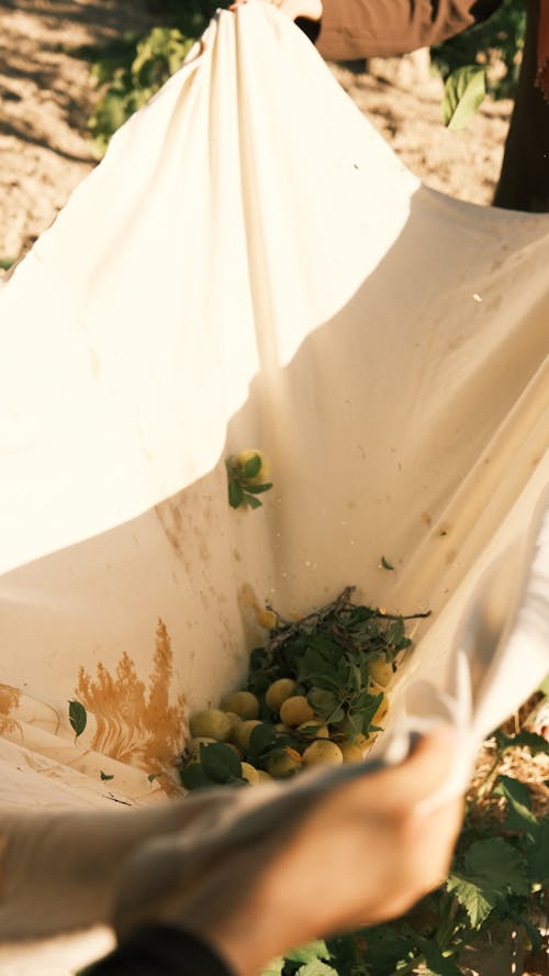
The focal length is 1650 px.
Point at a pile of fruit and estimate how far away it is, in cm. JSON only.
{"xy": [301, 697], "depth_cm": 181.5}
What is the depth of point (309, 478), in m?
1.928
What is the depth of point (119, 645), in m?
1.690
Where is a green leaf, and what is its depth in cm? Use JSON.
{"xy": [488, 877], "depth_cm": 158.4}
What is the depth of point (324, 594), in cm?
195.9
